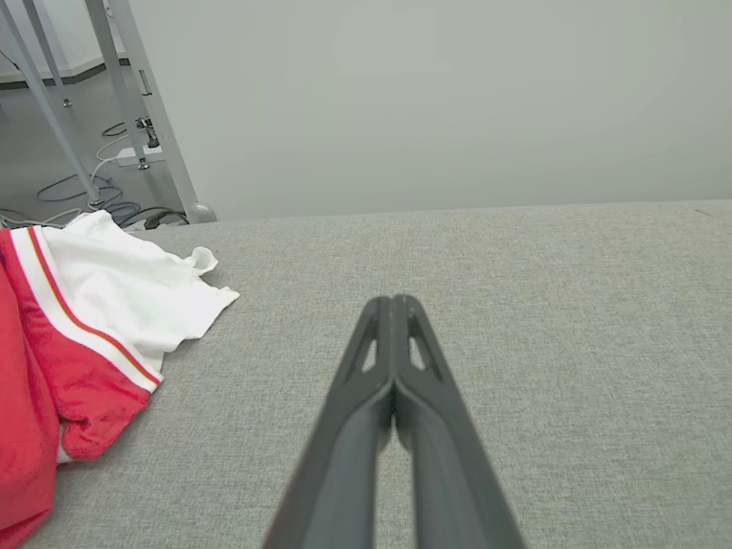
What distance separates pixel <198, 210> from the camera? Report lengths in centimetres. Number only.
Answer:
77.2
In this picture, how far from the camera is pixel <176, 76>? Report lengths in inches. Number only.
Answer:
25.3
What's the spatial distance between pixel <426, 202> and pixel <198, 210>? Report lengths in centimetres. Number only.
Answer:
37.2
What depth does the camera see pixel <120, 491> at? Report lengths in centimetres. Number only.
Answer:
24.5
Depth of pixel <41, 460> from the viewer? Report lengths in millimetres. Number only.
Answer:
227
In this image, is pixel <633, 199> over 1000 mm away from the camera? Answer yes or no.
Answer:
No
